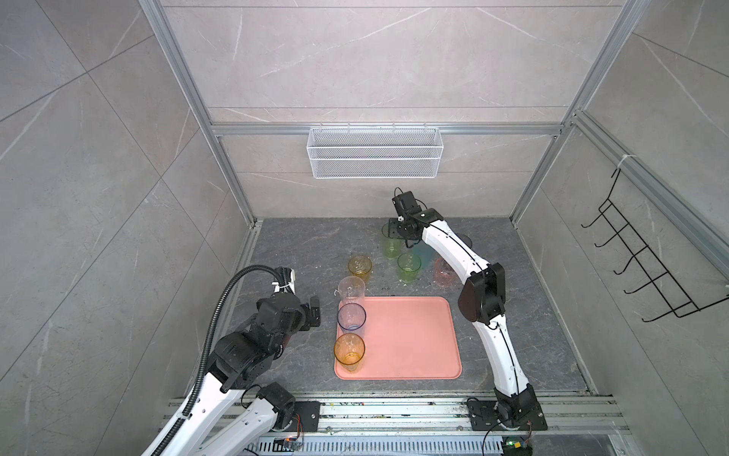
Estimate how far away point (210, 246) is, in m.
0.97
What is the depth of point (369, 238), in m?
1.16
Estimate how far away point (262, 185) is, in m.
1.14
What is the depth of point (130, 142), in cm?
65.4
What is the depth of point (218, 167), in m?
1.02
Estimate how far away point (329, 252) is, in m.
1.12
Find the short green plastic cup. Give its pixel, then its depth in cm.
(408, 265), 105.8 cm
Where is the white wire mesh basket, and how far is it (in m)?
(338, 157), 0.960 m
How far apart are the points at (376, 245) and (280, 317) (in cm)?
68.5
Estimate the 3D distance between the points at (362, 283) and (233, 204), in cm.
67.5
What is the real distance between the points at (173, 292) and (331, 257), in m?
0.52
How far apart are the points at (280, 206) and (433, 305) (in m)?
0.77
